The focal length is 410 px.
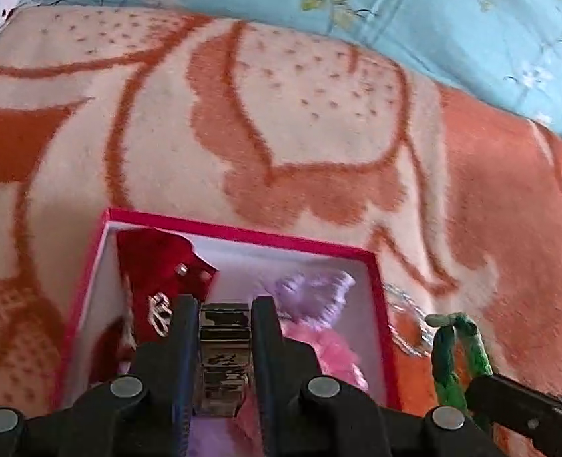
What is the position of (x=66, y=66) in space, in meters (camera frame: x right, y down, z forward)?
(-0.207, -0.159, 0.341)

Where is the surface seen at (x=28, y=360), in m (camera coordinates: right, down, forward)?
(-0.151, 0.085, 0.210)

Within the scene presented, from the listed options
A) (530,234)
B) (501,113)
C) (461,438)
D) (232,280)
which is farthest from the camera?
(501,113)

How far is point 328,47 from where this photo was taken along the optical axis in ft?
1.368

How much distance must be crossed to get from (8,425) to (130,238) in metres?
0.224

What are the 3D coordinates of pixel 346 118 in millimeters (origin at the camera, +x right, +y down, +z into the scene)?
(72, -117, 429)

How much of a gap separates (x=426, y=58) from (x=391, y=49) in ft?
0.169

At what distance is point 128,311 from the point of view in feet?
0.784

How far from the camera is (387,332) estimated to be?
0.282m

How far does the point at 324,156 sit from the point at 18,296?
296 mm

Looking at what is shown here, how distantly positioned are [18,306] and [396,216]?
336 millimetres

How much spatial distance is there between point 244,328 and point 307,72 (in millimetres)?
359

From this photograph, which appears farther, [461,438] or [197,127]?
[197,127]

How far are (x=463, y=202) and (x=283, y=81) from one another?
0.241m

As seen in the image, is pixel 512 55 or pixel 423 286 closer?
pixel 423 286

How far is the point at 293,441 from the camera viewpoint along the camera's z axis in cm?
7.2

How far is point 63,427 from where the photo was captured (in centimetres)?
6.8

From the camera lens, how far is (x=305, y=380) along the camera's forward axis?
0.276 ft

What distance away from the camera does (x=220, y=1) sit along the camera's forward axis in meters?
0.398

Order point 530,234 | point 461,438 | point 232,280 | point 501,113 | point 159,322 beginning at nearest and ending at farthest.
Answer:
point 461,438 < point 159,322 < point 232,280 < point 530,234 < point 501,113

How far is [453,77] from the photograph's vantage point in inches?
19.31

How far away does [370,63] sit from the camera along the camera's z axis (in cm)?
42.8

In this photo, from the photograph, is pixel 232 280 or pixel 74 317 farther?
pixel 232 280
